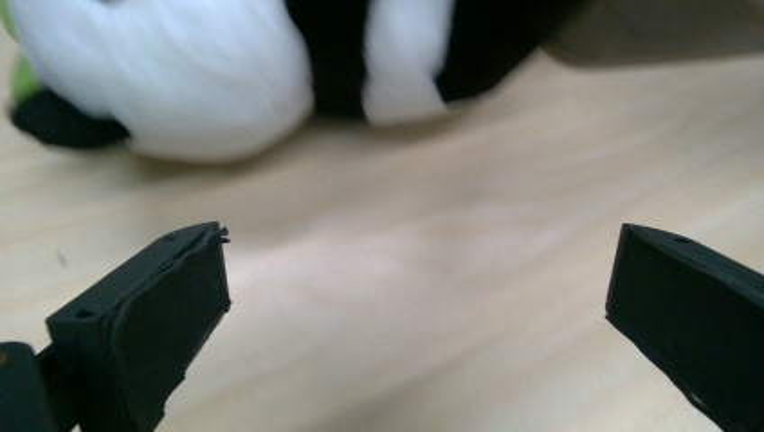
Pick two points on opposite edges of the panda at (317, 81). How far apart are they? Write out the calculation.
Physical size: about 18.7 cm
Opposite edges: (27, 81), (501, 81)
Size in the image = 501 - 27 = 474 px
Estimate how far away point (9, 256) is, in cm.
16.5
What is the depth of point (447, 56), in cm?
15.1
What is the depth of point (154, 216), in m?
0.178
